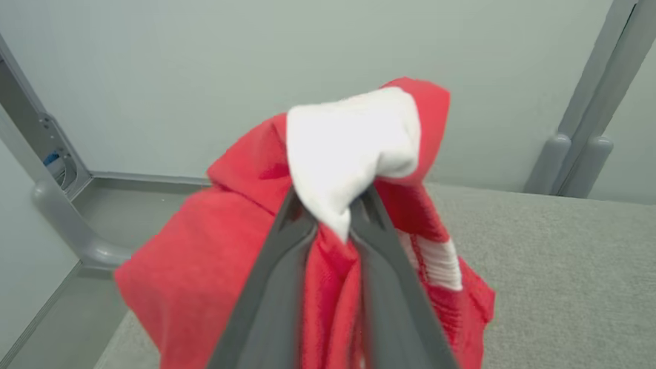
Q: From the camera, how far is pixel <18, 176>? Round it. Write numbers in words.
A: twenty inches
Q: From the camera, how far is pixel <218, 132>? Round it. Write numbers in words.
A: twenty-seven inches
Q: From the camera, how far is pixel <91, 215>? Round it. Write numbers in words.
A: thirty-one inches
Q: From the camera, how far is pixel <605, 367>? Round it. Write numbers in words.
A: nine inches
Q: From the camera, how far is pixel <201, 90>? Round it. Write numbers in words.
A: twenty-five inches
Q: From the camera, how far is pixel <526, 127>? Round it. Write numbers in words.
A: twenty-three inches
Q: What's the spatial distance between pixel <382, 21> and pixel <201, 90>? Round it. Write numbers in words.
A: thirteen inches
